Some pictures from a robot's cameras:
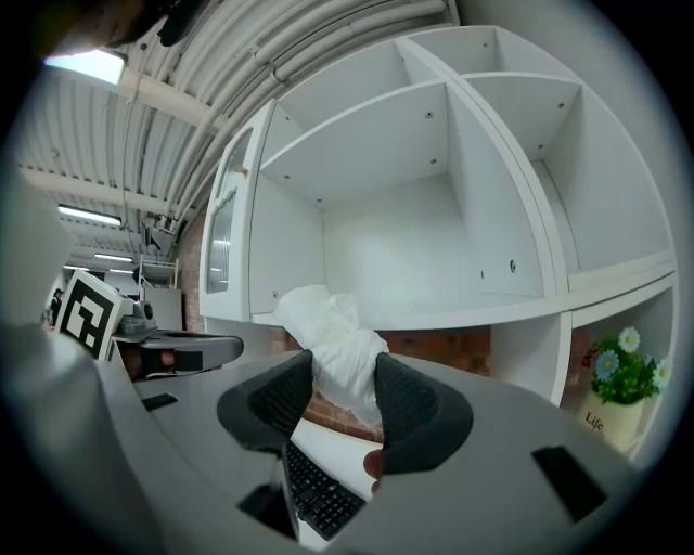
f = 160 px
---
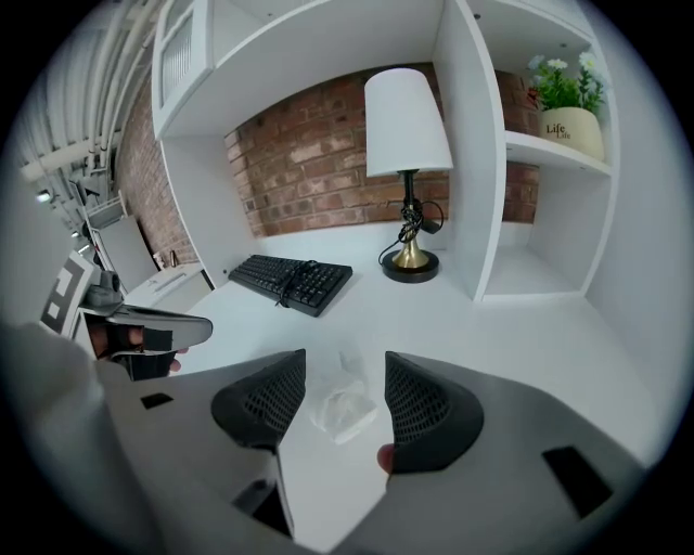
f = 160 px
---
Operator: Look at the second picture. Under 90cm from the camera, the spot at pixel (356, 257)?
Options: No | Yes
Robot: Yes
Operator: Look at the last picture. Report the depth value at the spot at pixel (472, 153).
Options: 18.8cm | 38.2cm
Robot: 18.8cm
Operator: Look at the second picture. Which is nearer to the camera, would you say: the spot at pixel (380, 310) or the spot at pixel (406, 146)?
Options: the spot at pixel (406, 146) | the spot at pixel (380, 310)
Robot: the spot at pixel (406, 146)
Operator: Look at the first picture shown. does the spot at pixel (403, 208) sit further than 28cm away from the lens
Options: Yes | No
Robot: Yes
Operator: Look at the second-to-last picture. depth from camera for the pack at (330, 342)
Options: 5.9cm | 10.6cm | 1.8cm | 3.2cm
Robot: 10.6cm
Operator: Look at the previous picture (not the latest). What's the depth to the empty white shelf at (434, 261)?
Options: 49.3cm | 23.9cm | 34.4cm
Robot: 34.4cm
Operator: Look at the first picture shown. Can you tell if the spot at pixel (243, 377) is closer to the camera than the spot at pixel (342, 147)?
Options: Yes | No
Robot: Yes
